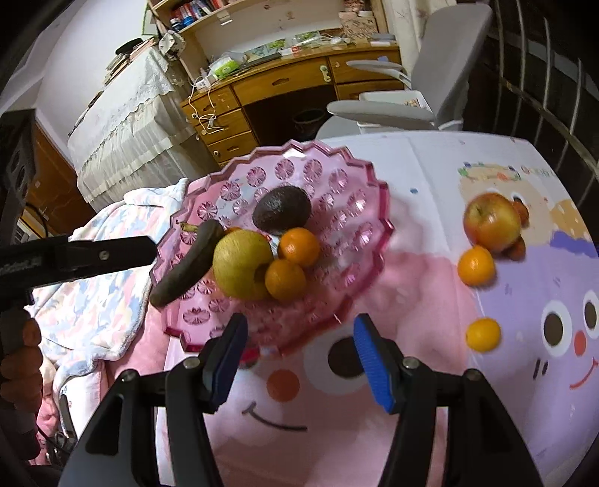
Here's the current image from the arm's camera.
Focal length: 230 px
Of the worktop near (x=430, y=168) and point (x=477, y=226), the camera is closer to point (x=477, y=226).
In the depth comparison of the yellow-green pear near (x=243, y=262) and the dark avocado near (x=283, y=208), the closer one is the yellow-green pear.
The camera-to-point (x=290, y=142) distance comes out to 28 centimetres.
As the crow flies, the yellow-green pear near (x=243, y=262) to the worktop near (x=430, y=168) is 29 centimetres.
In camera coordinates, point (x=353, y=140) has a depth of 36 centimetres.
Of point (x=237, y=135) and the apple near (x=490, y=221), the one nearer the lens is the apple near (x=490, y=221).
